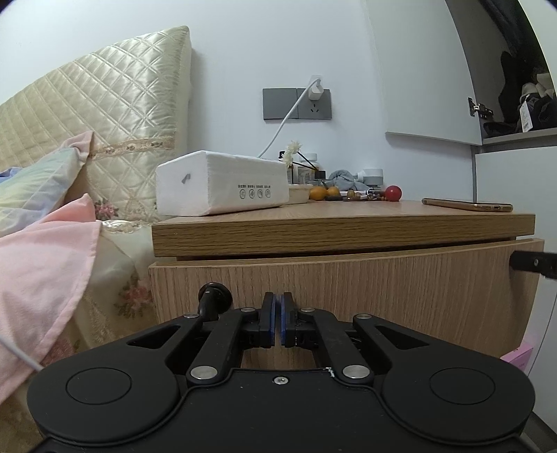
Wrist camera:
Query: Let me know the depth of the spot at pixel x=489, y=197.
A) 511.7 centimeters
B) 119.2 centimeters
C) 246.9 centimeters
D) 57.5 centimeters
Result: D)
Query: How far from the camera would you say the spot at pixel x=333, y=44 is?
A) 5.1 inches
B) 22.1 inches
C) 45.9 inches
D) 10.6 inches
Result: B)
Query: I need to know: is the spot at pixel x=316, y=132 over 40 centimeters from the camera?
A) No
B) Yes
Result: B)
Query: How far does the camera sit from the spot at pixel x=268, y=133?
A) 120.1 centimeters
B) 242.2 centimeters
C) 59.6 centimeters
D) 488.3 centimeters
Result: C)
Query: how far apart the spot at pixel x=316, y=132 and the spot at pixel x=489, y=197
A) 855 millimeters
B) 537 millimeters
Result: B)
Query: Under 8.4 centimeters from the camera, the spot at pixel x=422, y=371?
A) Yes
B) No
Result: A)
